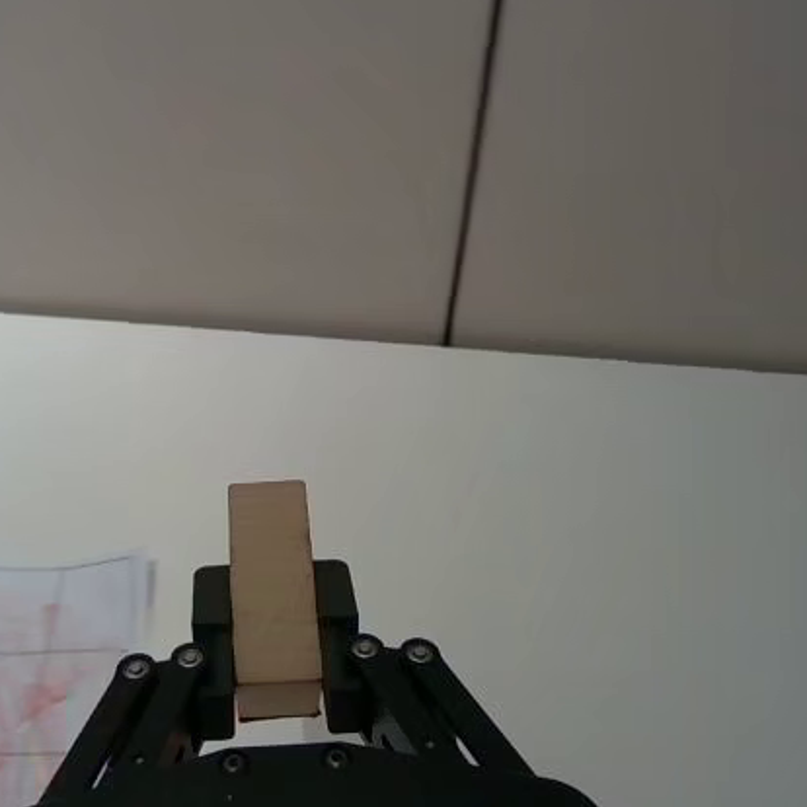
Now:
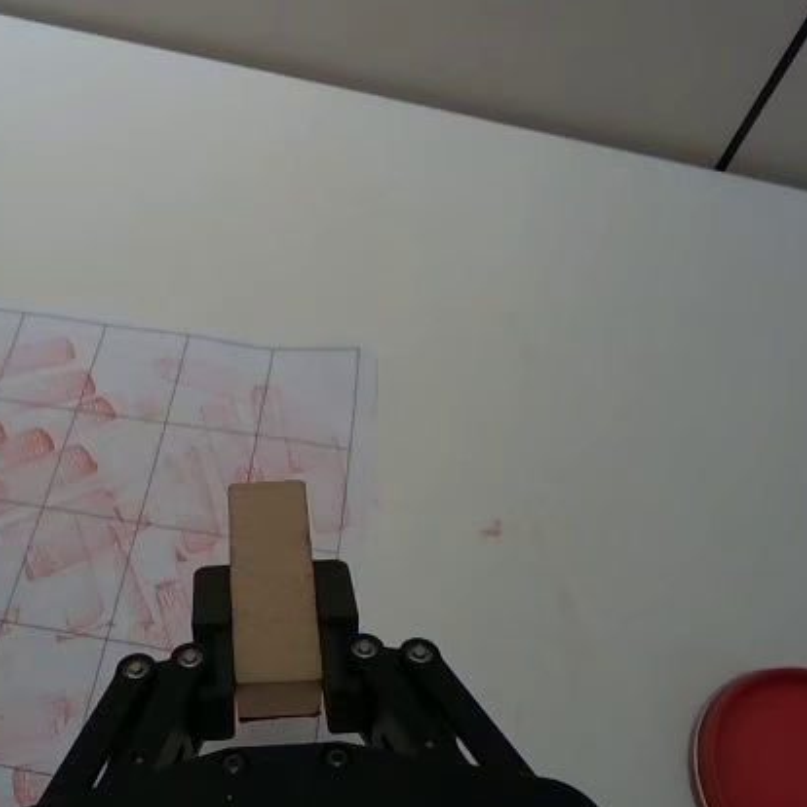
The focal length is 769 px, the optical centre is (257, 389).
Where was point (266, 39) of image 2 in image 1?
[62, 288]
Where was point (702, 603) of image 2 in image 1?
hidden
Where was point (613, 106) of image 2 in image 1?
[352, 303]
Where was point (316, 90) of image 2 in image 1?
[102, 328]
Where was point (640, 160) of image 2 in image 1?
[378, 346]
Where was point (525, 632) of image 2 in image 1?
hidden
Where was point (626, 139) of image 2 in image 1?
[372, 327]
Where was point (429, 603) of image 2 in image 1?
hidden
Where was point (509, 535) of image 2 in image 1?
hidden
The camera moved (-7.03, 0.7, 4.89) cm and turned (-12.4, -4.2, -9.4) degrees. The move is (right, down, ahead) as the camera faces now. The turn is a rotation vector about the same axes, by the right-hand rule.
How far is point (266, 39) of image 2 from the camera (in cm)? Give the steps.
Match in image 1: (62, 288)
Lens distortion: small
With the camera's turn undone = (62, 288) rotated by (12.4, 4.2, 9.4) degrees = (145, 87)
Shift in x = 145 - 266 = -121 px
Pixels from centre = 145 - 257 = -112 px
Depth = (focal length × move right - pixels from centre × move ahead) / shift = (769 × (-7.03) - (-112) × 4.89) / (-121) = (-5406.07 - (-547.68)) / (-121) = -4858.39 / (-121) = 40.2 cm
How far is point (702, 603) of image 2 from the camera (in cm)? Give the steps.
Match in image 1: hidden, so can't triangulate
Depth by eye ≈ 24.3 cm
